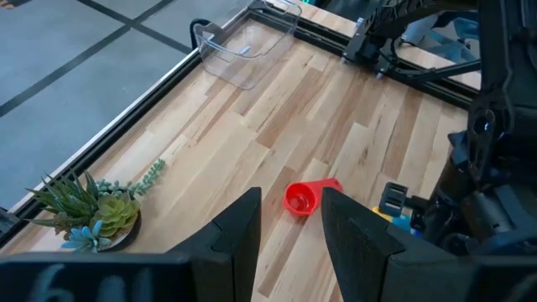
When packing items in order from the camera's right side to its left side, would the gripper be packed before the plant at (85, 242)?
yes
If the camera image were flipped horizontally, on which side of the red cup would the plant appear, left or right?
right
